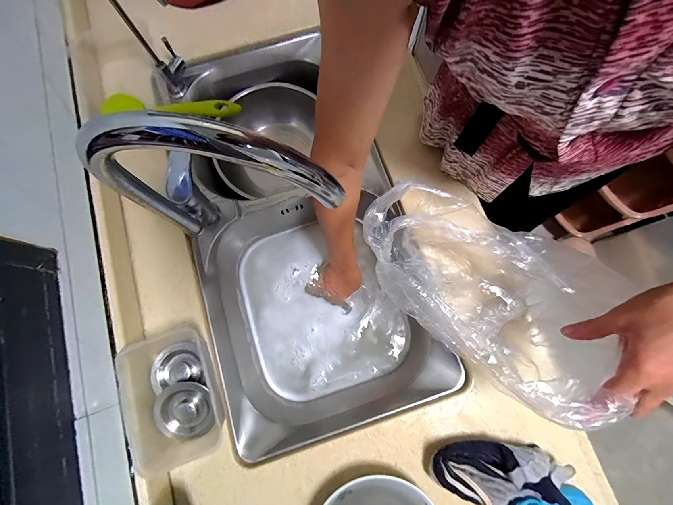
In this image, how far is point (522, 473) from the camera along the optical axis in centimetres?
37.0

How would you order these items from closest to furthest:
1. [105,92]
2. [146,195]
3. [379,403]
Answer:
[146,195]
[379,403]
[105,92]

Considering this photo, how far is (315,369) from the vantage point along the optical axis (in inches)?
23.37

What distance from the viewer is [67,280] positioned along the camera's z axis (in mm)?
371

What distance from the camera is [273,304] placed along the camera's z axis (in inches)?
24.45

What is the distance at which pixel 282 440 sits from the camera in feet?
1.471

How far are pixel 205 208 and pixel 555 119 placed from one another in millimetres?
457

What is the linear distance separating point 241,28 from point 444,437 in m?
0.850

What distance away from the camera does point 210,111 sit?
45.5 cm

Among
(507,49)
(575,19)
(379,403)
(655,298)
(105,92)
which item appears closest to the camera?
(575,19)

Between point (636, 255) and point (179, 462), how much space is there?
1402mm

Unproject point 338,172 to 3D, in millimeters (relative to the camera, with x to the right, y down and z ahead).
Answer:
(2, -105, 385)

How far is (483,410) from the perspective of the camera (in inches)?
17.34

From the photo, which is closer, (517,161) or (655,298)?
(655,298)

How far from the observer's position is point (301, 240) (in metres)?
0.648

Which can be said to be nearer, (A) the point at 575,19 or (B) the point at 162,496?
(A) the point at 575,19

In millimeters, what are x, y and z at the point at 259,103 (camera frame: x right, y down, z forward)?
(-168, -327, 646)

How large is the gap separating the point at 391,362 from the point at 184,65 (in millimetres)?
702

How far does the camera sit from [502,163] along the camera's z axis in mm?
409

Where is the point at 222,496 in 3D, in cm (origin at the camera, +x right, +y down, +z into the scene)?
(-16.0, 34.3, 41.5)

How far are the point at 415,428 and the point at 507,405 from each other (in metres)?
0.141

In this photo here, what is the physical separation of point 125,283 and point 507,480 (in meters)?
0.606
